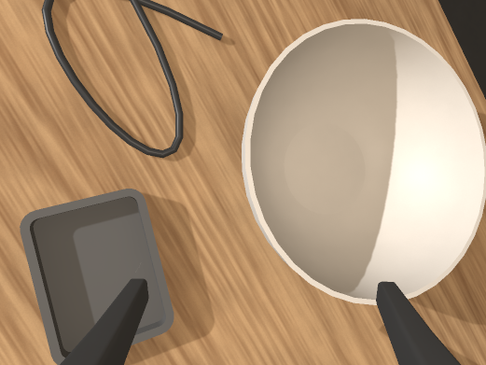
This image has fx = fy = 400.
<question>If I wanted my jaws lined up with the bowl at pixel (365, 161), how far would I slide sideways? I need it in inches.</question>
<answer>right by 3.2 inches</answer>
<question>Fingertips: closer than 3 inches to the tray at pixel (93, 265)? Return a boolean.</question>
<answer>false</answer>
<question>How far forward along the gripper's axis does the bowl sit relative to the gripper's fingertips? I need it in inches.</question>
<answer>6.2 inches</answer>
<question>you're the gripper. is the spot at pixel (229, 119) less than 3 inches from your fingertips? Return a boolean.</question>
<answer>false</answer>
